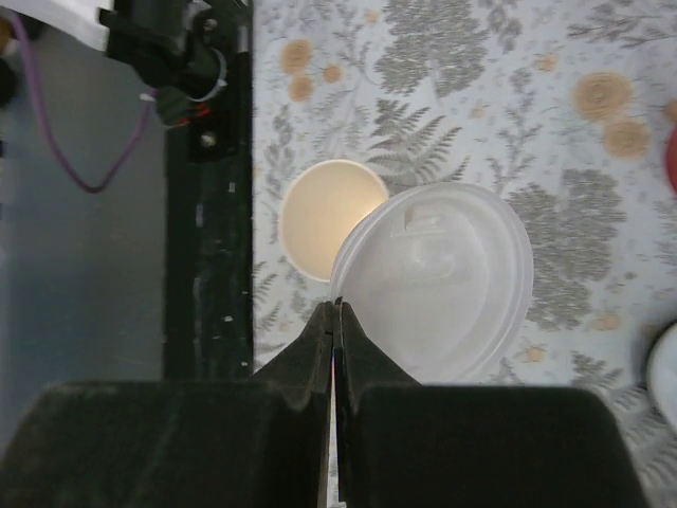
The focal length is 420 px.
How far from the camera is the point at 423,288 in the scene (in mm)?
170

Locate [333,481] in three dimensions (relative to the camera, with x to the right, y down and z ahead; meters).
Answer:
(-0.001, 0.050, 0.093)

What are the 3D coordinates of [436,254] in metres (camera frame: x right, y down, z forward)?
(0.039, -0.002, 0.167)

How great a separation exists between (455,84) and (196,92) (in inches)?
11.52

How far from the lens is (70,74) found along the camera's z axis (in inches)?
25.16

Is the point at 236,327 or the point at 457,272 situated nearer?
the point at 457,272

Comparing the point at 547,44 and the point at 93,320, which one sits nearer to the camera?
the point at 547,44

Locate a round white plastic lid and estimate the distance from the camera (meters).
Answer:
(433, 280), 0.170 meters

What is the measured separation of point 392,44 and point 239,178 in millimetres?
216

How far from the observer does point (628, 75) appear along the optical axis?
323 mm

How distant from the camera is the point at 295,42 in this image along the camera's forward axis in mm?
462

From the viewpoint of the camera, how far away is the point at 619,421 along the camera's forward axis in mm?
301

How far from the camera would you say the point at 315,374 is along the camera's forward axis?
3.30 inches

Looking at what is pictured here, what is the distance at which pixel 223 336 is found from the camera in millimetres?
460

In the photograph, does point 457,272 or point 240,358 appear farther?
point 240,358

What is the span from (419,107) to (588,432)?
0.40 metres

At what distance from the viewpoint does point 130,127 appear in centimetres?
56.4

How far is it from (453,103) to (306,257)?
0.702 feet
